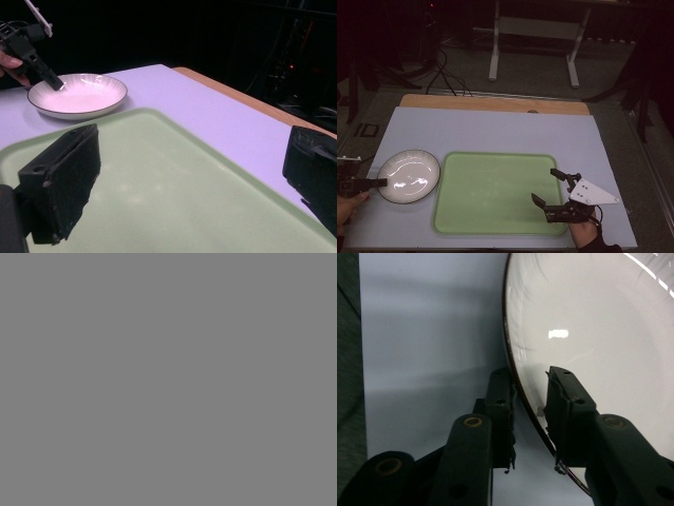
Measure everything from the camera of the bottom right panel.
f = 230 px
Input: Between the pale lilac bench at column 428, row 332 and the round white ribbed ceramic plate at column 622, row 343, what's the distance in inches?
Output: approx 5.5 inches
Input: Distance of the pale lilac bench at column 428, row 332 from the lens in inches?
Output: The depth is 4.8 inches.
Input: What distance separates the round white ribbed ceramic plate at column 622, row 343 from the camera in inches?
Output: Roughly 6.8 inches from the viewpoint.
Input: Along the viewing direction, how far away is the surface at column 453, row 397 in inches?
Output: About 4.7 inches from the camera.
Input: What distance is the surface at column 603, row 338 from the camera at in inches?
Output: 6.5 inches.
Input: What's the range from the camera to the surface at column 657, row 321 in inches?
Output: The surface at column 657, row 321 sits about 7.5 inches away.
